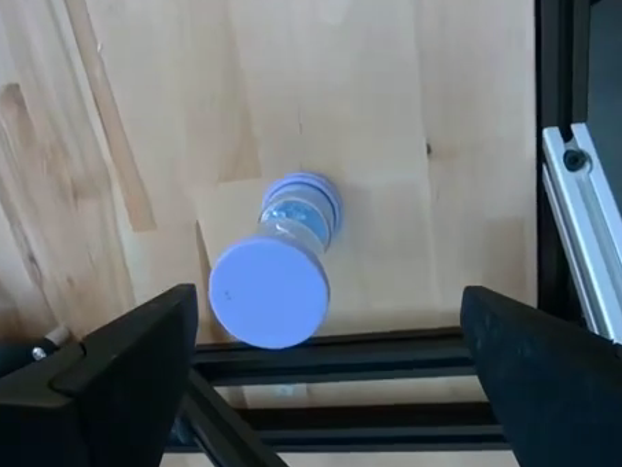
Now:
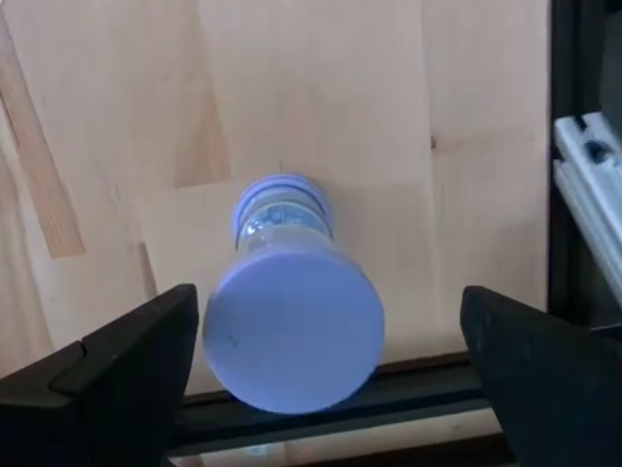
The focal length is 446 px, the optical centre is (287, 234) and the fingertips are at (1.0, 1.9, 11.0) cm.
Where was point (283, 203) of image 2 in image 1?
[295, 199]
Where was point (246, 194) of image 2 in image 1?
[272, 188]
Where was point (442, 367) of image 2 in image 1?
[438, 337]
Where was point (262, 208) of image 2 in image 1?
[279, 201]
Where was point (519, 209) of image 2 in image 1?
[510, 205]
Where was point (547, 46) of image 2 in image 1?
[532, 62]
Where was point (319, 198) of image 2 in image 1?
[329, 194]
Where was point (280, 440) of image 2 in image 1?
[300, 382]
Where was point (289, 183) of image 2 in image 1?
[304, 181]
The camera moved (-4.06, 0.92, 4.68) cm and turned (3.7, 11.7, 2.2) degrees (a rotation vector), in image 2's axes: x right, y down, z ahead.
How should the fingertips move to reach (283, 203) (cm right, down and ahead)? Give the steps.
Match in image 1: (295, 199)
Lens distortion: small
Without the rotation = (295, 199) rotated by (-3.7, -11.7, -2.2) degrees = (202, 229)
Parallax in x = 202 - 283 = -81 px
Pixels from centre = 202 - 287 = -85 px
Depth = (focal length * move right - pixels from centre * move ahead) / parallax = (446 * (-4.06) - (-85) * 4.68) / (-81) = (-1810.76 - (-397.8)) / (-81) = -1412.96 / (-81) = 17.4 cm
Right of the camera = (x - centre x) * depth / focal length = (283 - 287) * 17.4 / 446 = -0.2 cm
Down from the camera = (y - centre y) * depth / focal length = (203 - 234) * 17.4 / 446 = -1.2 cm
From the fingertips = (right, down, depth) - fingertips = (-0.2, -1.2, 17.4) - (1.0, 1.9, 11.0) = (-1.2, -3.1, 6.4) cm
Between the fingers? no
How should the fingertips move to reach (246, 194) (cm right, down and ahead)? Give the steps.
Match in image 1: (272, 188)
Lens distortion: small
Without the rotation = (272, 188) rotated by (-3.7, -11.7, -2.2) degrees = (178, 219)
Parallax in x = 178 - 246 = -68 px
Pixels from centre = 178 - 287 = -109 px
Depth = (focal length * move right - pixels from centre * move ahead) / parallax = (446 * (-4.06) - (-109) * 4.68) / (-68) = (-1810.76 - (-510.12)) / (-68) = -1300.64 / (-68) = 19.1 cm
Right of the camera = (x - centre x) * depth / focal length = (246 - 287) * 19.1 / 446 = -1.8 cm
Down from the camera = (y - centre y) * depth / focal length = (194 - 234) * 19.1 / 446 = -1.7 cm
From the fingertips = (right, down, depth) - fingertips = (-1.8, -1.7, 19.1) - (1.0, 1.9, 11.0) = (-2.8, -3.6, 8.1) cm
Between the fingers? no
